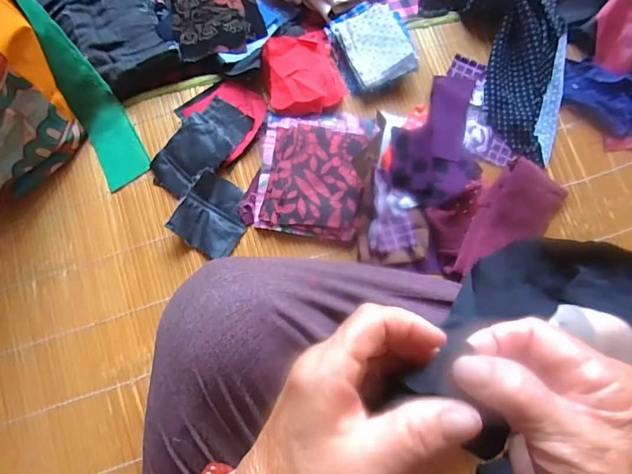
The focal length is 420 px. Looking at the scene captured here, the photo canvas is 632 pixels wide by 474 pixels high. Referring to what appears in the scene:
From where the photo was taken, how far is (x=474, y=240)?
430 mm

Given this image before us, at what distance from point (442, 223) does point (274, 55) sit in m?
0.24

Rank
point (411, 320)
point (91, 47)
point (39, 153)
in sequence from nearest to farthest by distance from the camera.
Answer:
point (411, 320), point (39, 153), point (91, 47)

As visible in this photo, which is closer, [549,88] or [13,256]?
[13,256]

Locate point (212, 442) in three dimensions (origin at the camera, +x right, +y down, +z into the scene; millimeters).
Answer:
(-65, 129, 262)

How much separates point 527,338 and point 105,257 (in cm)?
38.9

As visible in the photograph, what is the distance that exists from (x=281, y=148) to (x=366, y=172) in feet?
0.30

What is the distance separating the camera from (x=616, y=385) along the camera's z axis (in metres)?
0.18

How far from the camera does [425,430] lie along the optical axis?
17.1cm

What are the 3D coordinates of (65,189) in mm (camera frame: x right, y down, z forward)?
(-268, -50, 440)

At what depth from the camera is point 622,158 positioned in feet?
1.53

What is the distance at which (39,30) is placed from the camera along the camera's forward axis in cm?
36.8

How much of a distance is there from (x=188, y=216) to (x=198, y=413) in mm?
212

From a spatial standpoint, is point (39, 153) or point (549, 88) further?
point (549, 88)

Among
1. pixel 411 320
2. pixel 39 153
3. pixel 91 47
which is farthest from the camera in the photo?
pixel 91 47

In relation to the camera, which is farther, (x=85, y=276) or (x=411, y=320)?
(x=85, y=276)

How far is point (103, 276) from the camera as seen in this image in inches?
16.59

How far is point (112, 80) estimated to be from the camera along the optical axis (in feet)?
1.42

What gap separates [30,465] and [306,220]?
1.137 feet

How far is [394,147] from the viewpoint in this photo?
0.44 meters

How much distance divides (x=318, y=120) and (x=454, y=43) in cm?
18.3

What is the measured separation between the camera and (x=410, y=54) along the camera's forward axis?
0.44 meters

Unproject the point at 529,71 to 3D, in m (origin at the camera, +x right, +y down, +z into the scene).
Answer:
(0.231, -0.180, 0.464)
